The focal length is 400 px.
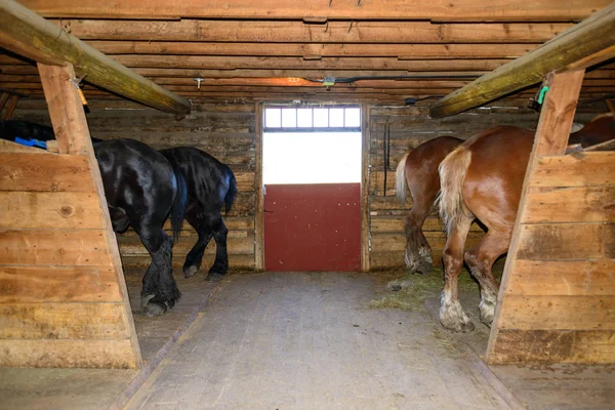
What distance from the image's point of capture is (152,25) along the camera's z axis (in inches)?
119

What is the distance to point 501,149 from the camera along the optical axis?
11.5ft

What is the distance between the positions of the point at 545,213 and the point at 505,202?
62 cm

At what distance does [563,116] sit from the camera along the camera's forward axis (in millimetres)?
2816

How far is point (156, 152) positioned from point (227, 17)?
2.02m

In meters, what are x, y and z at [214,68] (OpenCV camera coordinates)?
(-0.92, -1.36, 4.01)

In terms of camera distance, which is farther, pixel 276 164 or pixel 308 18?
pixel 276 164

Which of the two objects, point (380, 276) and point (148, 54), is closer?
point (148, 54)

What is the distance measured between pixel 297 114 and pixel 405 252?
2.77 metres

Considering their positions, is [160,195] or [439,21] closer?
[439,21]

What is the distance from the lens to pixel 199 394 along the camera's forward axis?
2.65 metres

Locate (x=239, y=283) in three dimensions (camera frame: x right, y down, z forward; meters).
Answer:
(-0.95, 1.10, 5.64)

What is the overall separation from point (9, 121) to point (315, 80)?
3.82 metres

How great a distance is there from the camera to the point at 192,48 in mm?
3506

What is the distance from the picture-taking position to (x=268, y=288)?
537 cm

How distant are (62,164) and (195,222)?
3619mm

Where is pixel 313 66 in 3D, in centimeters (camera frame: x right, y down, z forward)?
(6, -140, 407)

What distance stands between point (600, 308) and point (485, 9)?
2.22 m

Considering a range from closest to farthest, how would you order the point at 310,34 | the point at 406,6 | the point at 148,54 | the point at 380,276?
the point at 406,6 → the point at 310,34 → the point at 148,54 → the point at 380,276

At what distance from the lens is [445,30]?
3137 millimetres

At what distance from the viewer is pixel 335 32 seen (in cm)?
320

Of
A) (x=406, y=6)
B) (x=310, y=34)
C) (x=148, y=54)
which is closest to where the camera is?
(x=406, y=6)

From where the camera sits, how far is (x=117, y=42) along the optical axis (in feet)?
11.2
